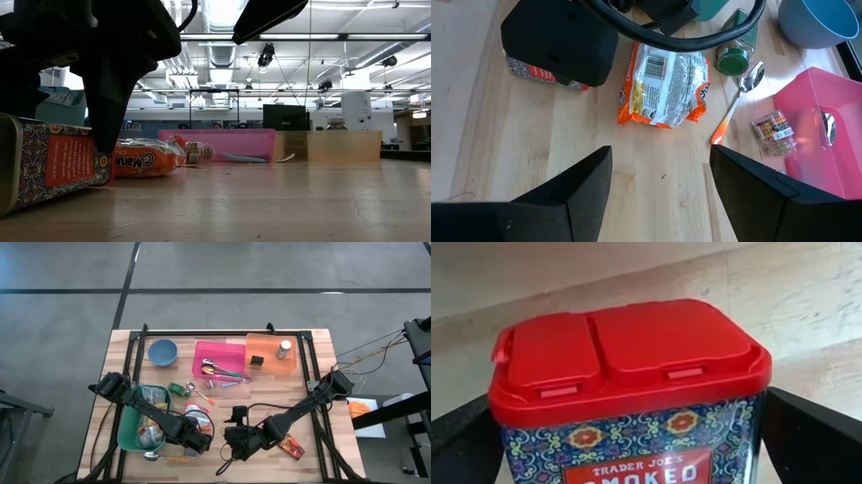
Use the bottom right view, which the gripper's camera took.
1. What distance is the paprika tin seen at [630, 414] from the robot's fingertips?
~2.8 centimeters
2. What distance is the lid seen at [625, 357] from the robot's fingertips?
~2.8 centimeters
